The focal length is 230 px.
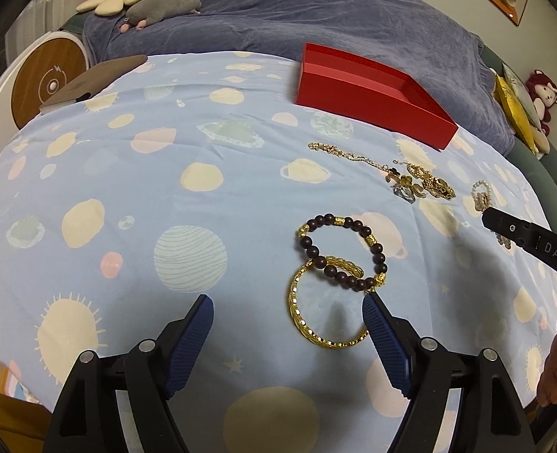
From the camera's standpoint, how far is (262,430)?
0.088m

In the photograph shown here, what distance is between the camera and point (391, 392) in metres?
0.105

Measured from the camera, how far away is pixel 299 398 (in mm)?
101

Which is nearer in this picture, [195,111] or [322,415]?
[322,415]

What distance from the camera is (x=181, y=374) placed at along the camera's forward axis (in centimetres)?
6.9

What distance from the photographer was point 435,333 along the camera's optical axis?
131 mm

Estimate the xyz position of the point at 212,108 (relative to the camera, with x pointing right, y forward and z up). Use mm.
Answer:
(-78, 242, 138)

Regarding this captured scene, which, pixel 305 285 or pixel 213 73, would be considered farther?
pixel 213 73

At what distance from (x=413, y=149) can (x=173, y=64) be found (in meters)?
0.427

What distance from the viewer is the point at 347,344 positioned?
0.397ft

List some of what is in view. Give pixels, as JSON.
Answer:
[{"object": "round wooden-faced disc", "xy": [49, 85]}, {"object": "dark bead bracelet", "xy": [313, 252]}, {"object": "gold bangle", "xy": [294, 308]}]

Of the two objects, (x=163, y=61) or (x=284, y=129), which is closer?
(x=284, y=129)

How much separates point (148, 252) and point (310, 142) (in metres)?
0.180

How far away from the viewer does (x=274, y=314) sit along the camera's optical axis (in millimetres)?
128

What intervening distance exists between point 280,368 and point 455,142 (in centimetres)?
47.0

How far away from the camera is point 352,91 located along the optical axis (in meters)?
0.247

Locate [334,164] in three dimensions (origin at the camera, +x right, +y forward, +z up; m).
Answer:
(0.052, 0.213, 0.059)

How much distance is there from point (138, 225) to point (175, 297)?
61 millimetres
